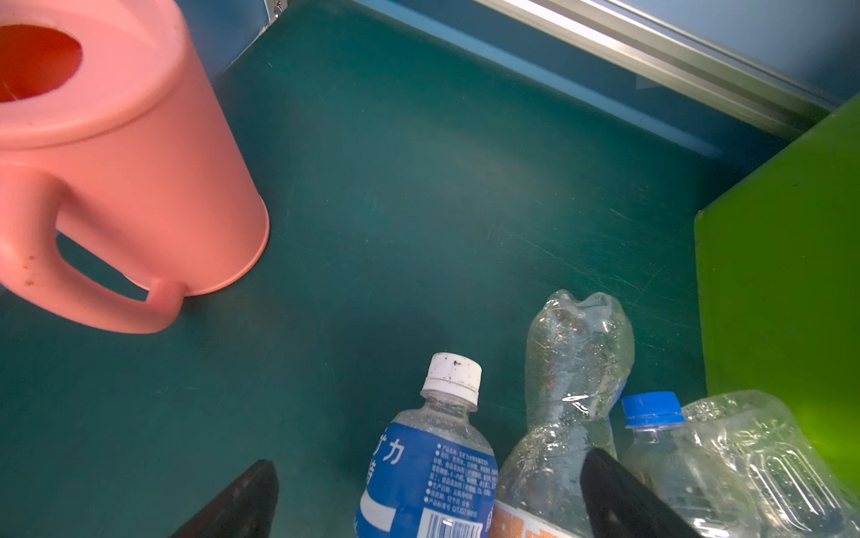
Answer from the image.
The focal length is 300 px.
Prompt: Quick one: lateral offset from the jaws to the pink watering can at (123, 171)? [millimeters] Reply in plain English.
Response: Should be 108 mm left.

Prompt: To point directly at the blue label at (428, 496), which way does the arm need to shift in the wrist camera view, upward or downward? Reply in plain English.
Response: Down, as the camera sees it.

Prompt: vertical distance from gripper axis to the pink watering can at (123, 171) (gripper frame)? [millimeters] Reply in plain English.
Response: You need 75 mm up.

Prompt: Along the approach vector, what's the offset from the TCP to the pink watering can at (123, 171)? [millimeters] Reply in plain English.
Response: The pink watering can at (123, 171): 56 mm.

